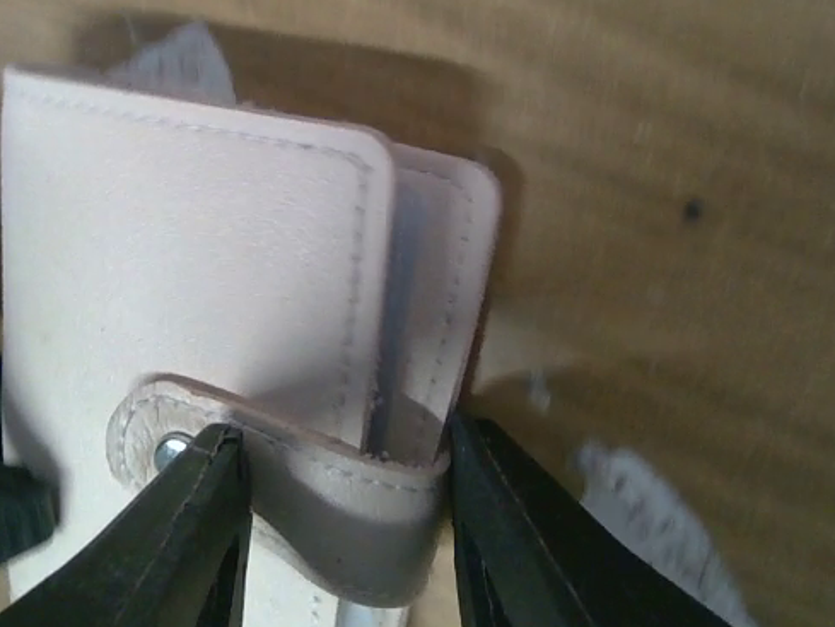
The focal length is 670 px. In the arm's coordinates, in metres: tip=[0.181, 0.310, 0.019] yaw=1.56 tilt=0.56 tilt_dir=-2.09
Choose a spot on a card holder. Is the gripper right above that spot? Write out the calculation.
Card holder: pixel (294, 263)
Spot straight below the gripper: (351, 457)
Offset right in the image ≈ -0.003 m
Offset up in the image ≈ 0.031 m
Image right, in the arm's axes = (cos(yaw), sin(yaw)) = (cos(1.56), sin(1.56)) = (0.011, 1.000)
Image up, in the arm's axes = (-sin(yaw), cos(yaw)) = (-1.000, 0.011)
Move = offset right × image right + offset up × image up = -0.003 × (0.011, 1.000) + 0.031 × (-1.000, 0.011) = (-0.031, -0.003) m
Goal = tip + move = (0.181, 0.310) + (-0.031, -0.003) = (0.150, 0.307) m
Length of the move = √((-0.031)² + (-0.003)²) = 0.031 m
Lined up (within 0.02 m)? 0.031 ≥ 0.02, so no
